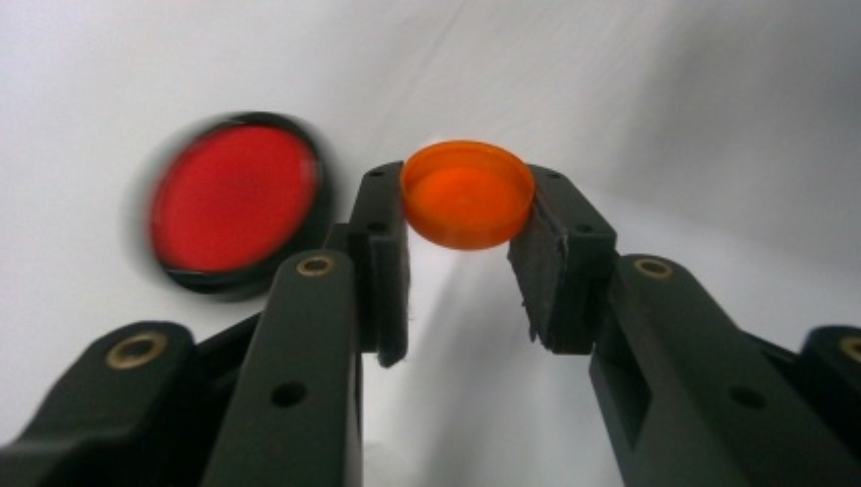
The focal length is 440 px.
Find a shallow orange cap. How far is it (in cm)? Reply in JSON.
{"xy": [468, 193], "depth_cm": 8.4}
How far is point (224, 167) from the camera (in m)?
0.153
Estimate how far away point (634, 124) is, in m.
0.148
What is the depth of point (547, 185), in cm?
9.3
